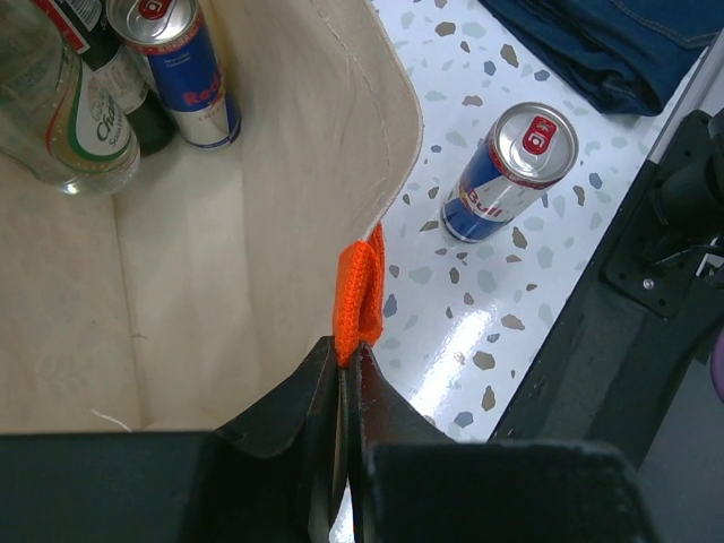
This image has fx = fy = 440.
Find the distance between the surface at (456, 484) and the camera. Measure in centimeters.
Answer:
3.1 cm.
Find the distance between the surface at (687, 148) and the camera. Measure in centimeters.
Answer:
40.6 cm.
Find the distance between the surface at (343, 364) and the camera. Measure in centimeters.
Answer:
11.8 cm.
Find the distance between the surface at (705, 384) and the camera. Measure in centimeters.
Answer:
36.7 cm.
